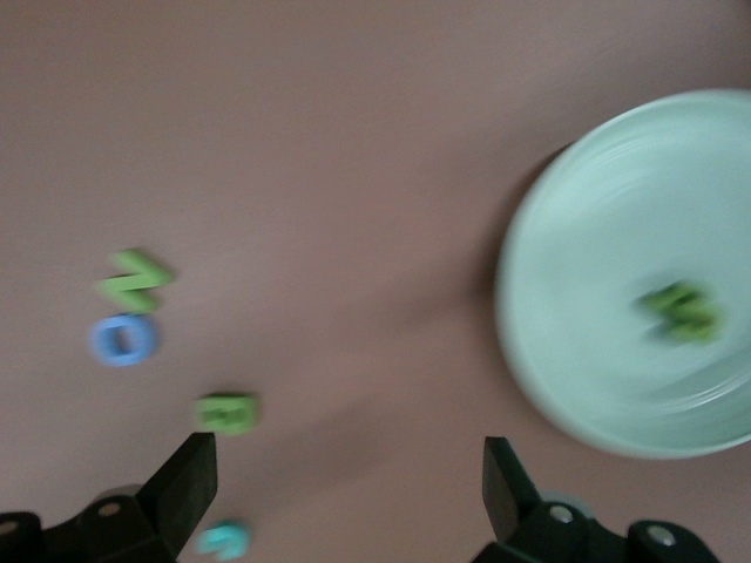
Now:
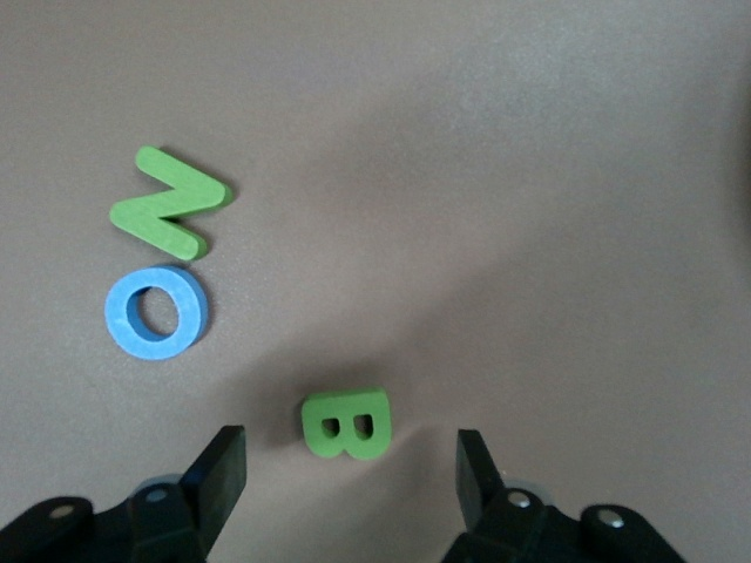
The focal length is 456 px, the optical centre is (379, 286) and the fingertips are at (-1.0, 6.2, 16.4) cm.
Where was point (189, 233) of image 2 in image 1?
[144, 299]
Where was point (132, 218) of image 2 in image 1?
[110, 289]
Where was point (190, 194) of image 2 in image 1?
[146, 278]
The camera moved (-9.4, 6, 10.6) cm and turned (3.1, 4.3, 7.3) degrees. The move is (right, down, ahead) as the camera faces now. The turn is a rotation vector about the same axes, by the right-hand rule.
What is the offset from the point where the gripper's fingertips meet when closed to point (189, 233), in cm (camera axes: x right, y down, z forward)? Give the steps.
Same point in image 1: (144, 299)
Lens distortion: small
With the camera's turn undone = (144, 299) rotated by (-3.1, -4.3, -7.3) degrees = (103, 358)
Parallax in y = 358 - 233 = 125 px
Pixels from centre = 358 - 286 = 72 px
Depth = (focal length × move down - pixels from centre × move ahead) / parallax = (456 × 6 - 72 × 10.6) / 125 = (2736 - 763.2) / 125 = 1972.8 / 125 = 15.8 cm
Right of the camera = (x - centre x) × depth / focal length = (189 - 379) × 15.8 / 456 = -6.6 cm
Down from the camera = (y - centre y) × depth / focal length = (233 - 286) × 15.8 / 456 = -1.8 cm
Offset = (right, down, depth) - fingertips = (-6.6, -1.8, 15.8) - (-1.0, 6.2, 16.4) = (-5.6, -8.0, -0.6) cm
Between the fingers? no
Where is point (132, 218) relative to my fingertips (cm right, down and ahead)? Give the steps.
Same point in image 1: (110, 289)
Lens distortion: small
With the camera's turn undone = (110, 289) rotated by (-3.1, -4.3, -7.3) degrees = (65, 353)
Parallax in y = 353 - 218 = 135 px
Pixels from centre = 353 - 286 = 67 px
Depth = (focal length × move down - pixels from centre × move ahead) / parallax = (456 × 6 - 67 × 10.6) / 135 = (2736 - 710.2) / 135 = 2025.8 / 135 = 15.0 cm
Right of the camera = (x - centre x) × depth / focal length = (132 - 379) × 15.0 / 456 = -8.1 cm
Down from the camera = (y - centre y) × depth / focal length = (218 - 286) × 15.0 / 456 = -2.2 cm
Offset = (right, down, depth) - fingertips = (-8.1, -2.2, 15.0) - (-1.0, 6.2, 16.4) = (-7.1, -8.4, -1.4) cm
Between the fingers? no
